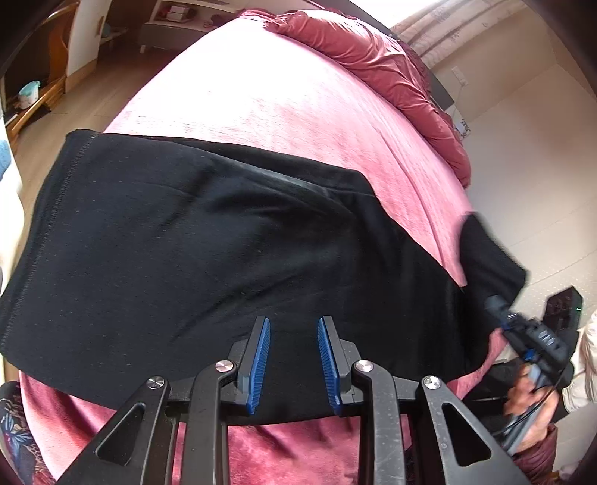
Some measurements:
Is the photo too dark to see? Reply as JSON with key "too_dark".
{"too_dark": false}
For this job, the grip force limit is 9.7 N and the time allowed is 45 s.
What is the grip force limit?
The grip force limit is 9.7 N.
Judge whether the spot at (x=162, y=385) lies more than 9 cm away from the camera.
nope
what is distance of the spot at (x=238, y=133) to the camera
approx. 22.8 cm
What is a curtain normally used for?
Blocking light and giving privacy
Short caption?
Grippers handling black fabric on a pink bed
I want to know how far the pink bed @ (x=299, y=112) is from the camera.
approx. 31.3 cm
